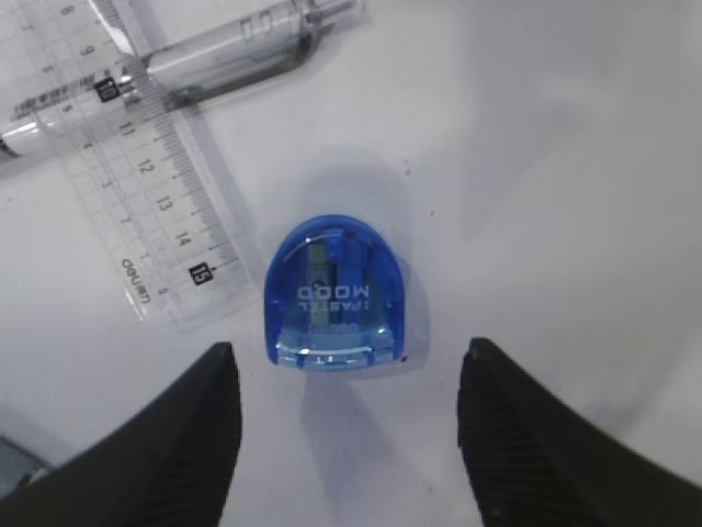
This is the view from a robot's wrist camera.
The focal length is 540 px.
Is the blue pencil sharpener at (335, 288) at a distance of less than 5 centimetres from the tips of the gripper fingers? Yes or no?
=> yes
